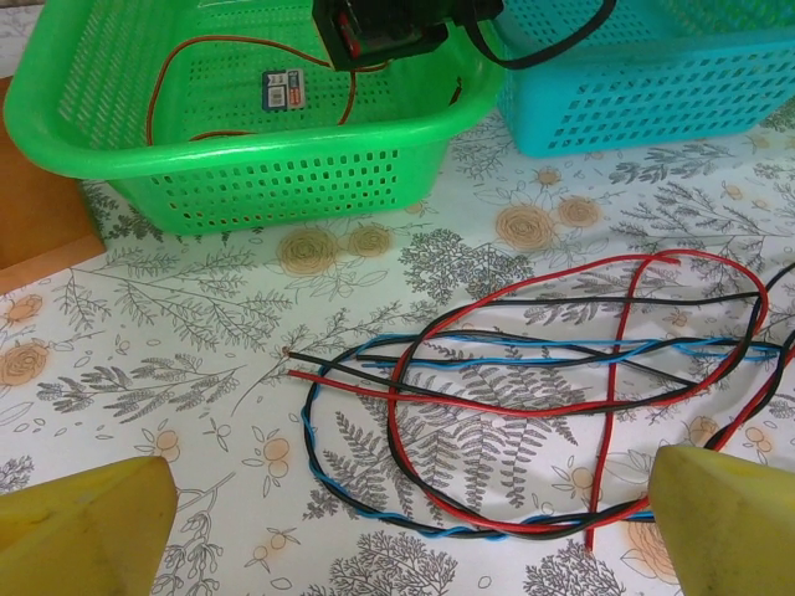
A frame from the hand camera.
Operator: In which direction, left or right, would the floral cloth at (147,350) travel across the frame if it were taken away from the middle?
Robot: left
Operator: Looking at this photo directly, which side of the picture is the green basket at (95,55) on, right or left?
Robot: left
